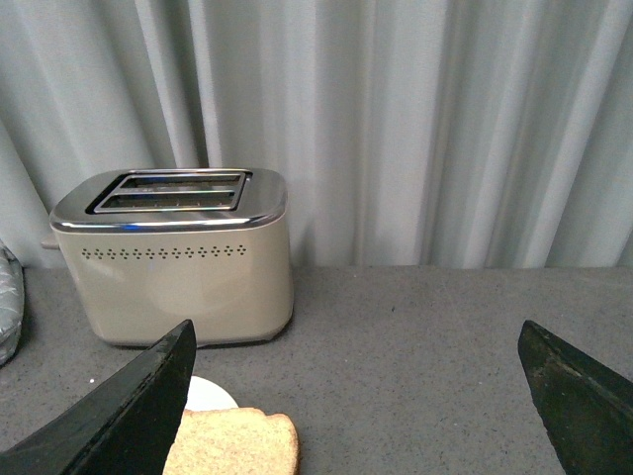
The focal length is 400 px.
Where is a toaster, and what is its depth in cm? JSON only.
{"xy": [163, 247], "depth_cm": 40.1}
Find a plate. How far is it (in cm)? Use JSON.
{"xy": [205, 396], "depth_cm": 41.2}
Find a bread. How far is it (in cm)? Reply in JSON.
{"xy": [240, 440], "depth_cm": 35.0}
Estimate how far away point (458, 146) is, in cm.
58.5
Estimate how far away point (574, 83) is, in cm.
51.1
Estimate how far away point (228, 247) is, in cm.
40.8
